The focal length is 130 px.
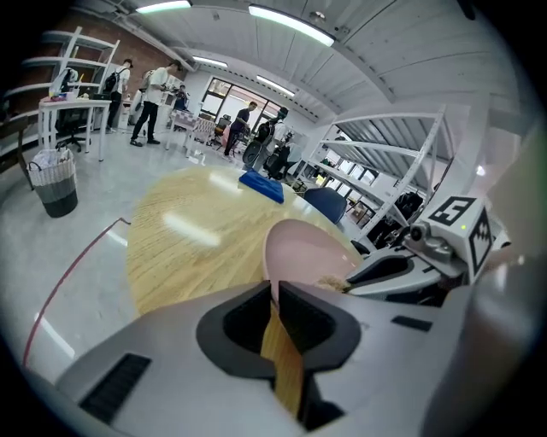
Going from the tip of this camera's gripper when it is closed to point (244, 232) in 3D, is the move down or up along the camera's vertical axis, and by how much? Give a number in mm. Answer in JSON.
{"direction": "up", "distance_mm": 31}

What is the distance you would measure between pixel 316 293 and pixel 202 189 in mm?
249

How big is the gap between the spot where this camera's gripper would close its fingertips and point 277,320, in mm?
67

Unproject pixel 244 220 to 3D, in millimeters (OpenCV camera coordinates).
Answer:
(-49, 5, 223)

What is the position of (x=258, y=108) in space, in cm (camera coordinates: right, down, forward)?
(-54.1, -418.7, 405.3)

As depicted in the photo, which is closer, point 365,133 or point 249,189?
point 249,189

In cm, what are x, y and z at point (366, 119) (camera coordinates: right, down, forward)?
(124.6, -131.3, 124.7)

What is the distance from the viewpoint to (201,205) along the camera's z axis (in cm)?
19.4

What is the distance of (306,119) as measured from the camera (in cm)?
410.7

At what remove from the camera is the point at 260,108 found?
4.055 m

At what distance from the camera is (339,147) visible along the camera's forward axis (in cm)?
177.5

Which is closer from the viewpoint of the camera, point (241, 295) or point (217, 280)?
point (241, 295)

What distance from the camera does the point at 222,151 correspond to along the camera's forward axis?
383.1cm

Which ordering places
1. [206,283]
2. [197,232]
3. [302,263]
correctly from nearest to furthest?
[206,283], [197,232], [302,263]

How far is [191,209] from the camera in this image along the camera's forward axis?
0.571 ft

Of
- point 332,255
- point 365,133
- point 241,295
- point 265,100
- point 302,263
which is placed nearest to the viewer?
point 241,295

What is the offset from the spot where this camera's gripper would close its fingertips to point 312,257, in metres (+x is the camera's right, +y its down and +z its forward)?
(0.061, 0.015, 0.105)

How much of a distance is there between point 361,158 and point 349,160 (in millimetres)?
603

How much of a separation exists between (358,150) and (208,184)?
6.289 ft

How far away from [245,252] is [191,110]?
12.962 ft

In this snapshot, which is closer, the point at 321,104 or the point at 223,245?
the point at 223,245

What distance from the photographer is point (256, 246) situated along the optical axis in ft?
0.617

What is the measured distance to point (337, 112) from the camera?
113.52 inches

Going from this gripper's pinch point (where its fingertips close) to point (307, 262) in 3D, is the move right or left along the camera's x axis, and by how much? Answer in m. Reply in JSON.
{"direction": "right", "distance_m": 0.048}

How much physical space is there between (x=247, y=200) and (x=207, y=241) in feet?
0.519

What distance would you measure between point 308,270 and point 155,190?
27.0cm

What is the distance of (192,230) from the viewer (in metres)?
0.148
